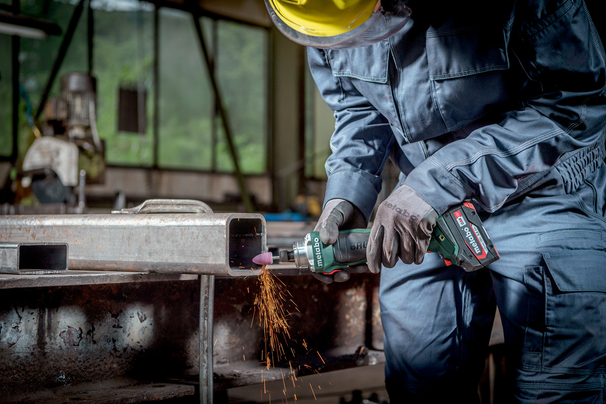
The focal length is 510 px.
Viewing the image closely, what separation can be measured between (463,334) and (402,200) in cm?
52

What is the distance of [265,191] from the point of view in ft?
33.8

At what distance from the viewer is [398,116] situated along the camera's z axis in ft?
4.41

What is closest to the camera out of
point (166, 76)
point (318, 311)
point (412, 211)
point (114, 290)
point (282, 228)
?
point (412, 211)

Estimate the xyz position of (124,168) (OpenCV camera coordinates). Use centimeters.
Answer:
(-295, -55, 839)

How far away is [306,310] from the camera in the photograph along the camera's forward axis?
1.73 metres

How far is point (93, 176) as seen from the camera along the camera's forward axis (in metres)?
3.41

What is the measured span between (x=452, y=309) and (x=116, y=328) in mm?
925

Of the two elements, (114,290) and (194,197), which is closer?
(114,290)

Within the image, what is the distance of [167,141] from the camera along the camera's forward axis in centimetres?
923

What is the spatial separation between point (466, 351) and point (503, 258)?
348 mm

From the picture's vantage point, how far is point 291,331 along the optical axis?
169 cm

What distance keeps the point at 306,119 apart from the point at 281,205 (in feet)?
6.69

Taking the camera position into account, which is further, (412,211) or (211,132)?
(211,132)

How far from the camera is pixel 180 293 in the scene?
1515 mm

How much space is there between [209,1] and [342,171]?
9.18 m

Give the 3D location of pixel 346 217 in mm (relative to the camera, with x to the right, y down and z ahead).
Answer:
(118, 42, 1371)

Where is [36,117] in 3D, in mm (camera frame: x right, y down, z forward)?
(-3432, -1090, 6547)

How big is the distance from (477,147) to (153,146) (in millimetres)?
8265

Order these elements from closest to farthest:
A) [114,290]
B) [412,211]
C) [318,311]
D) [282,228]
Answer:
[412,211] → [114,290] → [318,311] → [282,228]

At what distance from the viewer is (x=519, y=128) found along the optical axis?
1.15 m

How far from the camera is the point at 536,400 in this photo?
1.16m

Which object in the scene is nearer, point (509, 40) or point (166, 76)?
point (509, 40)
